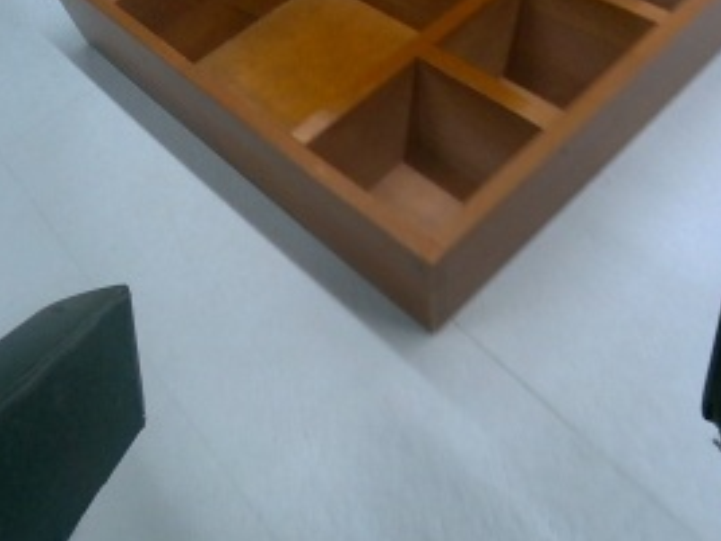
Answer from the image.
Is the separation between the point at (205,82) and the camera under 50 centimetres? Yes.
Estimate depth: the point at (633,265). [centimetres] About 21.1 centimetres.
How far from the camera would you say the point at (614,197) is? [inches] About 8.9 inches.
